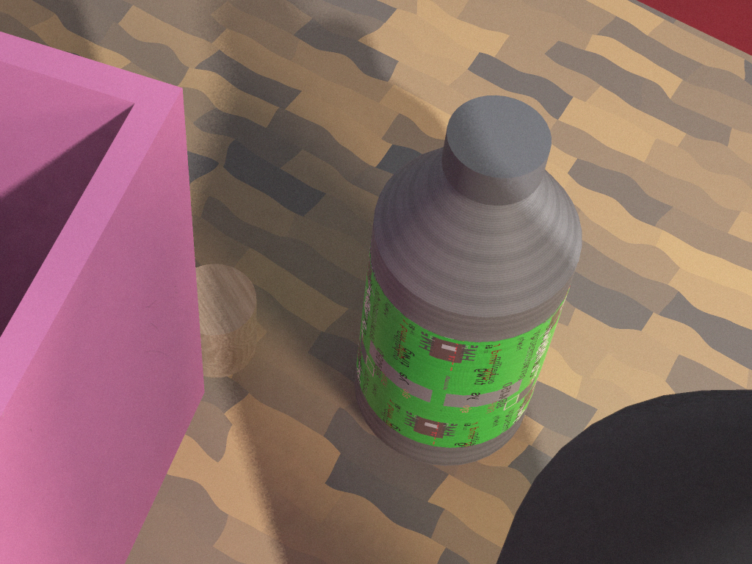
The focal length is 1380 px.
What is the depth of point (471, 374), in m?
0.441
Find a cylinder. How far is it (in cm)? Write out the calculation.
Pixel: (225, 319)
Edge pixels: (224, 265), (232, 373)
Size in pixels = √((232 − 224)² + (373 − 265)²) = 108 px
Actual size ≈ 4.1 cm
Distance = focal length × actual size ÷ size in pixels = 1380 × 4.1 ÷ 108 = 52.4 cm
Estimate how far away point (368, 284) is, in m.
0.449
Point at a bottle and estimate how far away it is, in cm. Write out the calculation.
Pixel: (465, 286)
Edge pixels: (370, 248), (560, 311)
Size in pixels = √((560 − 370)² + (311 − 248)²) = 200 px
Actual size ≈ 6.3 cm
Distance = focal length × actual size ÷ size in pixels = 1380 × 6.3 ÷ 200 = 43.5 cm
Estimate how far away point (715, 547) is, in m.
0.190
